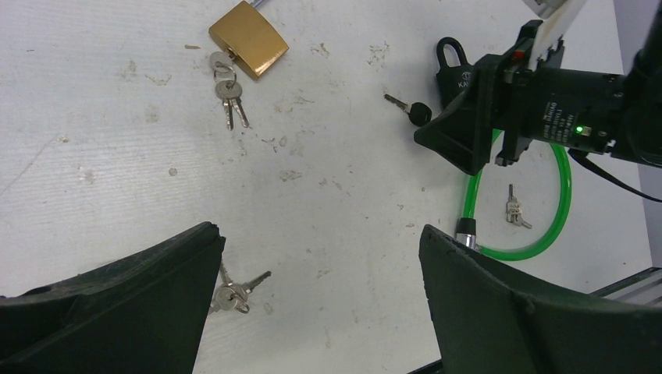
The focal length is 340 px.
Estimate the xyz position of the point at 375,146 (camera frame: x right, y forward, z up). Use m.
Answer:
(0.050, 0.362, 0.048)

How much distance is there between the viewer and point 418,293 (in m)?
0.374

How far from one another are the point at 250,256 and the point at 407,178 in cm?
18.9

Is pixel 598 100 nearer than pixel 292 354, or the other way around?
pixel 598 100

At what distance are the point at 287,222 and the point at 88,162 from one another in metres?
0.165

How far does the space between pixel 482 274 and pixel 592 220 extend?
57.0 centimetres

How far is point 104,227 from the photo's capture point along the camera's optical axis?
255 mm

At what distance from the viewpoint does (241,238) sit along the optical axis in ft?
0.978

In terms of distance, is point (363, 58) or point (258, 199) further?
point (363, 58)

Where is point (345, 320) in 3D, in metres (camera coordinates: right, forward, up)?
(0.016, 0.335, -0.129)

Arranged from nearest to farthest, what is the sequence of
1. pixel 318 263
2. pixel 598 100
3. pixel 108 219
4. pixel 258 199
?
pixel 598 100 → pixel 108 219 → pixel 258 199 → pixel 318 263

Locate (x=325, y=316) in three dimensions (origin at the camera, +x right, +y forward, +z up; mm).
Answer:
(-3, 327, -122)

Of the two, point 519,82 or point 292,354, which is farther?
point 292,354

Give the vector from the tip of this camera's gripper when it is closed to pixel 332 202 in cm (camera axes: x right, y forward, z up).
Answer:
(0.9, 18.8, 0.5)

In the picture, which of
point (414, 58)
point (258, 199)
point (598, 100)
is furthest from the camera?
point (414, 58)

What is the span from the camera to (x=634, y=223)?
0.571 m

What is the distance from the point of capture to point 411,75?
388mm

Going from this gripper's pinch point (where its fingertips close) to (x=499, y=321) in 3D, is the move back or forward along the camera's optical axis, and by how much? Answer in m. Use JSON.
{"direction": "back", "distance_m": 0.074}

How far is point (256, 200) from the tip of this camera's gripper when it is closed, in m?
0.168

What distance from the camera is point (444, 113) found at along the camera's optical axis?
0.989ft

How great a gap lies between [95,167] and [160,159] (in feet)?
0.150

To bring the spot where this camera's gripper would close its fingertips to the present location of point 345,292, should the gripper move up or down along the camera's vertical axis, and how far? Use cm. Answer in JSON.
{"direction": "down", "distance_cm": 8.4}

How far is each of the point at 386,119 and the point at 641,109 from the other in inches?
8.26

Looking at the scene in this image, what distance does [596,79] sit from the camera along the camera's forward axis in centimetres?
23.4

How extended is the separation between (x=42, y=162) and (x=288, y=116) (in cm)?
19.4

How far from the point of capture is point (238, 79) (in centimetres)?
30.5

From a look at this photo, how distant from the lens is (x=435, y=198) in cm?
39.2
